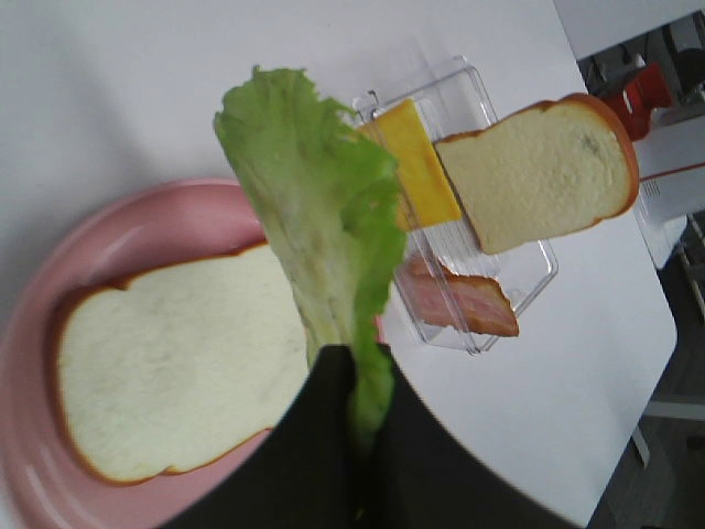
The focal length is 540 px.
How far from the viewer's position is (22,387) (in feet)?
0.759

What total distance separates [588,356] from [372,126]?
1.200 ft

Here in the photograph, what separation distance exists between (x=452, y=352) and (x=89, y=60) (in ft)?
1.046

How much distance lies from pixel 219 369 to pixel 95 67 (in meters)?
0.173

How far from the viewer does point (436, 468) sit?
72 millimetres

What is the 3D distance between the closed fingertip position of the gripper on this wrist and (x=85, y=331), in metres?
0.170

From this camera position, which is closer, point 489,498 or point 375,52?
point 489,498

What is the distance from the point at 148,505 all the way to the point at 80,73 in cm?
22.1

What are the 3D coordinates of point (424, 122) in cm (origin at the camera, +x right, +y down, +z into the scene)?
(6.2, -9.8, 45.2)

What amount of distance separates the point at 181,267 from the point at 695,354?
288.2 cm

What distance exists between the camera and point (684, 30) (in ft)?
9.110

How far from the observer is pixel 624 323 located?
61.7 cm

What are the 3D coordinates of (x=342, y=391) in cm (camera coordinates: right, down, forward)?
(-0.1, 2.6, 9.5)

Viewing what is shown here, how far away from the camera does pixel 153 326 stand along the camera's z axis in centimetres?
26.2

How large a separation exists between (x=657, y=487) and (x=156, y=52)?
2.461m

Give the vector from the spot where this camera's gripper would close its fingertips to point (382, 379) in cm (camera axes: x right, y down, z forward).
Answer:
(0.6, -0.7, -2.3)

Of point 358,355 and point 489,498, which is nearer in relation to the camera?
point 489,498

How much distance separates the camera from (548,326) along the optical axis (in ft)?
1.712

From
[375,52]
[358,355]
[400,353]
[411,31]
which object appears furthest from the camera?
[411,31]

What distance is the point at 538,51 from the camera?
59.0 centimetres

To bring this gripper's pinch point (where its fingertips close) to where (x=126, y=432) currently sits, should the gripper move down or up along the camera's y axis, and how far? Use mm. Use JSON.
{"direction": "down", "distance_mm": 54}

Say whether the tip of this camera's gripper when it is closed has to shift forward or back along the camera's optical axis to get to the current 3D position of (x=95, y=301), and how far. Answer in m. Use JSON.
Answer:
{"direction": "forward", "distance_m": 0.127}

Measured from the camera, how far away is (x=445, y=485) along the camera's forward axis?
6.8 centimetres

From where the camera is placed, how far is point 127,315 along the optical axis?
255 mm

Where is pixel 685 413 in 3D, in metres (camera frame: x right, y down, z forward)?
(1.126, 0.582, 1.843)

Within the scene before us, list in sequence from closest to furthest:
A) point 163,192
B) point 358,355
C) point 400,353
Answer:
point 358,355 < point 163,192 < point 400,353
